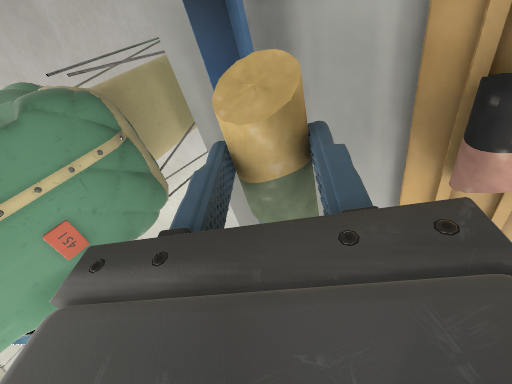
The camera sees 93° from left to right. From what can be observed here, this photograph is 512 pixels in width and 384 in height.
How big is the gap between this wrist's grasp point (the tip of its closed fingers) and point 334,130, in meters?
0.12

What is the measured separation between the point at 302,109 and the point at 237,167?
0.05 metres

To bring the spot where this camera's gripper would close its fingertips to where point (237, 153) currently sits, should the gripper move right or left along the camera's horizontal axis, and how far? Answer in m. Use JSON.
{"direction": "left", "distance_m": 0.018}

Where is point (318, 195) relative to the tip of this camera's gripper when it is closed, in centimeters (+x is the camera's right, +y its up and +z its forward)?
(7.0, -3.3, 15.9)

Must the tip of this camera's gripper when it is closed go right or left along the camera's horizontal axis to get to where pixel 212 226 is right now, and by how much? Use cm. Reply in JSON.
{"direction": "left", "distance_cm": 2.7}

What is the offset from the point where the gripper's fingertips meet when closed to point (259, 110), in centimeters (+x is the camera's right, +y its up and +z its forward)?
(-0.7, 1.0, -3.4)

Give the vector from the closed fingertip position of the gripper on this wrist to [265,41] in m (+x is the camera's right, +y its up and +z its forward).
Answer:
(0.000, 0.104, 0.066)

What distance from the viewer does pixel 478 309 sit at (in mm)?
41

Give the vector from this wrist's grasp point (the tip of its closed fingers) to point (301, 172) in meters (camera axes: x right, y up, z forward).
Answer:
(0.017, -0.017, -0.013)

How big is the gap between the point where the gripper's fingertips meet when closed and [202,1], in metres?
0.12

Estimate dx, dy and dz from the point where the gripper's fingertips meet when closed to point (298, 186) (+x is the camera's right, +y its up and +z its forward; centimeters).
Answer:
(1.6, -2.5, -0.9)

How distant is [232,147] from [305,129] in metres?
0.04

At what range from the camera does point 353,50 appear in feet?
0.63

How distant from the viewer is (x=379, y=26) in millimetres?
176

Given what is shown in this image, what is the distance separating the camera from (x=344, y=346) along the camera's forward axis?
0.135ft

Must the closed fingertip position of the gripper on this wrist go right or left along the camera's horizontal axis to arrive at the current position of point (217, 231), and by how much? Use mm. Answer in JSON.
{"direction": "left", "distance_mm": 20}

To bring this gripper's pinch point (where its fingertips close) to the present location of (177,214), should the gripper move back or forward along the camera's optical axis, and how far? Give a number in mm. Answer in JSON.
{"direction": "back", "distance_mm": 47}

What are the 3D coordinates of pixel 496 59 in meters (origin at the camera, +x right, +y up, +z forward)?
(0.152, 0.084, 0.155)

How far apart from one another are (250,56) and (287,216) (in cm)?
9.4

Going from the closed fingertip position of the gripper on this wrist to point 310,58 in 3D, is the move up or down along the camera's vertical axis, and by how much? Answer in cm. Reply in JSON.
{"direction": "up", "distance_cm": 8.6}
